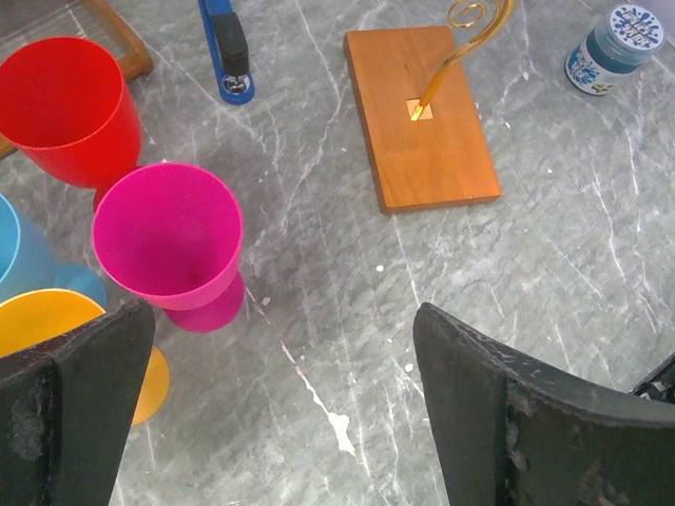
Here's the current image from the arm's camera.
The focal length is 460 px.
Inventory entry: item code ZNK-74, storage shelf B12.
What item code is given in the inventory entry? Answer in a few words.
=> ZNK-74
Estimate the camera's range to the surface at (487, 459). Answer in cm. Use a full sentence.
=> The estimated depth of the surface at (487, 459) from the camera is 9.4 cm.
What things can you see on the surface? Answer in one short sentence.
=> There are several colourful plastic cups, a wooden base with a curved gold metal piece, a small jar, a blue and black object, and part of a wooden-edged item.
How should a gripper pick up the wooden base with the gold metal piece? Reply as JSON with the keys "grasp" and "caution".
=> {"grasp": "Hold the wooden base by its opposite long edges", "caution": "Avoid pulling on or bending the curved metal piece"}
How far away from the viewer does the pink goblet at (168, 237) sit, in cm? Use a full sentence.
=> The z-distance from the camera to the pink goblet at (168, 237) is 32.3 cm.
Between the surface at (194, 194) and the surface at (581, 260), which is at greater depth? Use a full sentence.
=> Given the surface at (194, 194) and the surface at (581, 260), the farther one from the lens is the surface at (581, 260).
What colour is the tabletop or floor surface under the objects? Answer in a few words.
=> Grey with white veins
